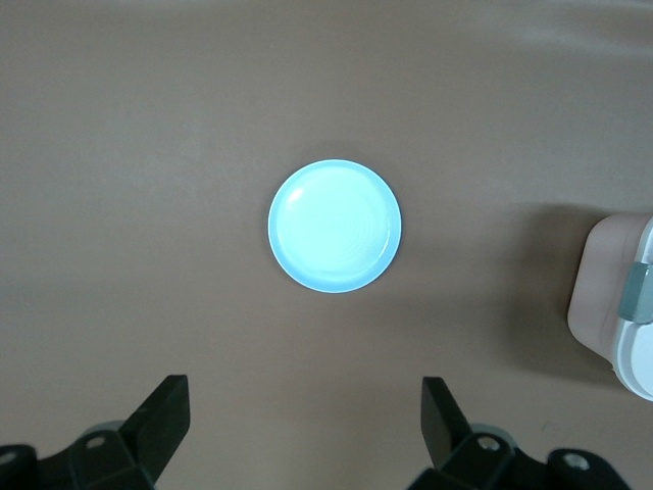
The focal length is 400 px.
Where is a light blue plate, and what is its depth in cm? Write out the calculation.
Position in the image: (334, 224)
Edge pixels: (334, 159), (334, 292)
Apparent span = 292 - 159 = 133 px
Real span ~ 18.6 cm
Depth = focal length * real span / apparent span = 400 * 18.6 / 133 = 55.9 cm
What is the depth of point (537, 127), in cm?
55.8
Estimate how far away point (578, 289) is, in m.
0.56
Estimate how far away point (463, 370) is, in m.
0.59
